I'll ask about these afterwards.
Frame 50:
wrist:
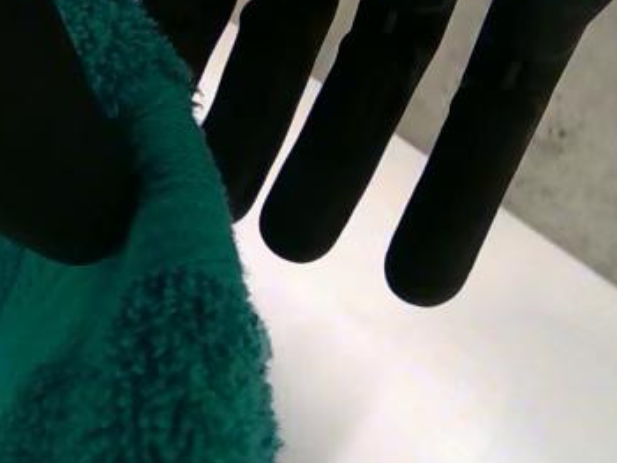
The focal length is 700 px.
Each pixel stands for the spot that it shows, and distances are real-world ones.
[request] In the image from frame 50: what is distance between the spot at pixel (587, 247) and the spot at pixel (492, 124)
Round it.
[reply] Straight line: 22 inches.
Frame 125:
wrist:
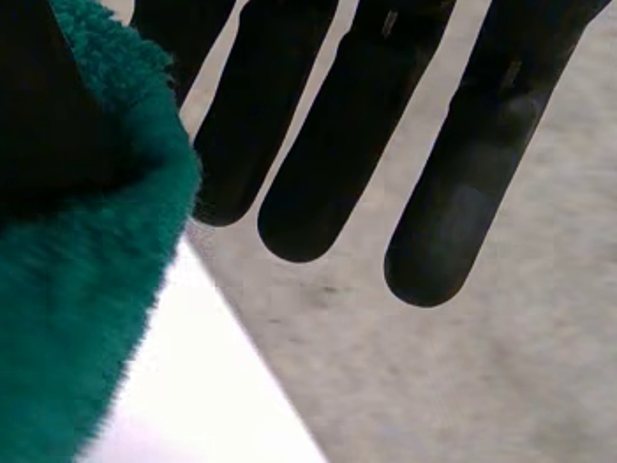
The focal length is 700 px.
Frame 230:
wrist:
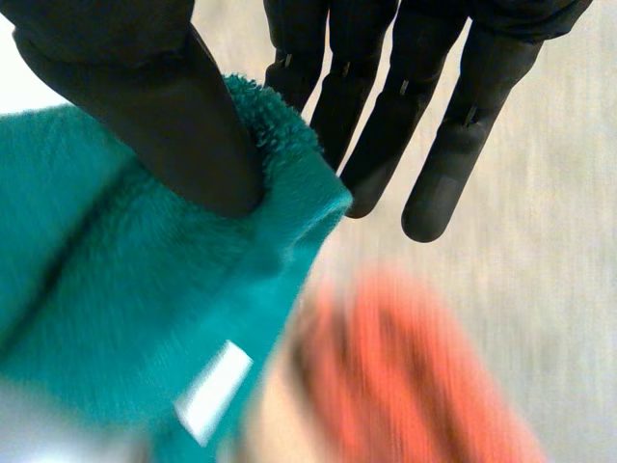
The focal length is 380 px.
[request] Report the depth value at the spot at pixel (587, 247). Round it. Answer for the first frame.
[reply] I'd estimate 25 inches.
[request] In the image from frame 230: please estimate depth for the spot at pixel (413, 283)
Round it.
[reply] Roughly 22 inches from the viewpoint.
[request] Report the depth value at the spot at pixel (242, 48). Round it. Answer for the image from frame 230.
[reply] Estimated at 23 inches.
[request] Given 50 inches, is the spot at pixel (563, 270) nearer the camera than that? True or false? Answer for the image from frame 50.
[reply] true
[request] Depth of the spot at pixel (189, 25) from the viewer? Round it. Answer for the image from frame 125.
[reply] Roughly 5 inches from the viewpoint.
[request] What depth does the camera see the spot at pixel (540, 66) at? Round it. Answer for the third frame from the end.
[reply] Roughly 5 inches.
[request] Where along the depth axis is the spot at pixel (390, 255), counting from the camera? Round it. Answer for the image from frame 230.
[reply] Roughly 22 inches.
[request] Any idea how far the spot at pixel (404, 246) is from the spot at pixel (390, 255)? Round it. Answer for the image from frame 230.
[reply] It comes to 1 inch.
